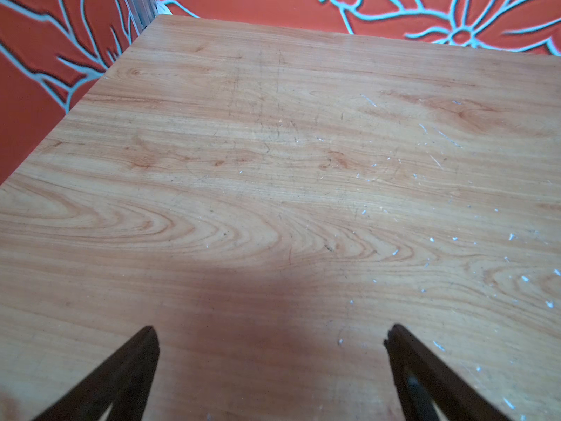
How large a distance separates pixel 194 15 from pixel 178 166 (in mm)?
315

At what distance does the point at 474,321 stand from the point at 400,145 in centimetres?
15.1

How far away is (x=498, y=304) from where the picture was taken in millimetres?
168

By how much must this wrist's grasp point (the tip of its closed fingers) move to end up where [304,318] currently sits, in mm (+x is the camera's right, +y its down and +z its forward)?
(20, 18, 62)

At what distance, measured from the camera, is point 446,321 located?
0.529ft

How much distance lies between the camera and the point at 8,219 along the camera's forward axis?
0.179 metres

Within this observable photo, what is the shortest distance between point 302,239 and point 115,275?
0.136 meters

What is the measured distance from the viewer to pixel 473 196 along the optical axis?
21.3 cm

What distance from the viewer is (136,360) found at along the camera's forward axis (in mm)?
80

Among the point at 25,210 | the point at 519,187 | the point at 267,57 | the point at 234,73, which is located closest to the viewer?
the point at 25,210

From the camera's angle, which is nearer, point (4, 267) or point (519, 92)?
point (4, 267)

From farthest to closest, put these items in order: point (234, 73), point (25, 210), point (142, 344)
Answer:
point (234, 73), point (25, 210), point (142, 344)

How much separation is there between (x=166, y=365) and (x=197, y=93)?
0.824 ft

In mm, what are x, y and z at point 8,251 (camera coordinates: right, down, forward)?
(-201, 28, 167)

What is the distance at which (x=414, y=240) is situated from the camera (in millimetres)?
189

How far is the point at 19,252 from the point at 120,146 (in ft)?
0.359

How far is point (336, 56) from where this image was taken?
32.1 cm

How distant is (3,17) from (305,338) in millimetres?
389

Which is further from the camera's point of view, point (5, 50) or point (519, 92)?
point (519, 92)

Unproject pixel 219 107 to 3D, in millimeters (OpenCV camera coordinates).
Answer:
(-69, -108, 258)

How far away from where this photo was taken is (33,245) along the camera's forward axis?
0.170m

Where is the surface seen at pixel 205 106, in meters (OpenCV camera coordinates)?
(-0.084, -0.108, 0.257)

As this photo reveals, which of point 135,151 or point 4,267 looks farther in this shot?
point 135,151

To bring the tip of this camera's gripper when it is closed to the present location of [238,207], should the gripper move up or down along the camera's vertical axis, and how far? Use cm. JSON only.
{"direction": "up", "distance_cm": 5.0}

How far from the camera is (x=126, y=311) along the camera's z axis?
0.153 m

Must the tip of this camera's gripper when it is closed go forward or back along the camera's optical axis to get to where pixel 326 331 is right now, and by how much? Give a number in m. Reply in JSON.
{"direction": "forward", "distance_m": 0.058}

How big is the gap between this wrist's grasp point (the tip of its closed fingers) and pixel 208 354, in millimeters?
71
